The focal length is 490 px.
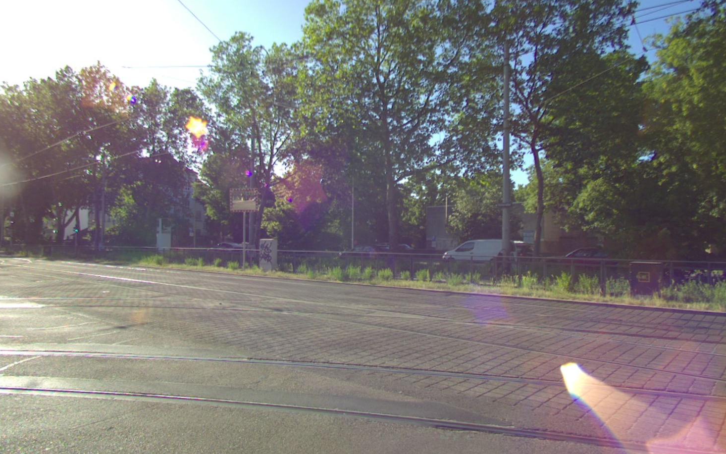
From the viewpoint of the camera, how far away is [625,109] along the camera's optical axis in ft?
70.5

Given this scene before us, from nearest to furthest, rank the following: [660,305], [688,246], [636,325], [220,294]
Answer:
[636,325] → [660,305] → [220,294] → [688,246]

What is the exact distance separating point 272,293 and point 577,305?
7570 mm

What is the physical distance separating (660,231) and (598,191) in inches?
566

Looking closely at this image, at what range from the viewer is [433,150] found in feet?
89.3

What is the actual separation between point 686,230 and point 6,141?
71074 millimetres

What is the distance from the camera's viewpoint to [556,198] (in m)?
37.1

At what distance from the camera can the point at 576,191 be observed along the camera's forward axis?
127 feet

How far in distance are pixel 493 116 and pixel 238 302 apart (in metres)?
17.0

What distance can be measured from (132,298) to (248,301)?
3113 mm

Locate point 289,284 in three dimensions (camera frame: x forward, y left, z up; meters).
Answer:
(16.79, 2.51, -1.91)

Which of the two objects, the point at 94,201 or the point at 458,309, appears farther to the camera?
the point at 94,201

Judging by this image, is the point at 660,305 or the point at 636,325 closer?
the point at 636,325

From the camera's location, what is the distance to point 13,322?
28.4 ft

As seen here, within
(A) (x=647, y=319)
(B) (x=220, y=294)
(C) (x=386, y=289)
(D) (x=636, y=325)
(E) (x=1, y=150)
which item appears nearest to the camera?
(D) (x=636, y=325)

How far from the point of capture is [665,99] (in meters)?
31.3

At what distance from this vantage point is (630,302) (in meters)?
10.9

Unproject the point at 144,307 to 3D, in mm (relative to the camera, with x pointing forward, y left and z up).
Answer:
(10376, 4720, -1694)

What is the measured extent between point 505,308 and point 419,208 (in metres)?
66.0

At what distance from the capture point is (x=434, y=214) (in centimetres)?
7150

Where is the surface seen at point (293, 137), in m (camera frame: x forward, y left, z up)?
(36.18, 5.13, 6.44)

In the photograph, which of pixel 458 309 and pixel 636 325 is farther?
pixel 458 309

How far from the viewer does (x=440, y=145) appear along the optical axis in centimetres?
2982
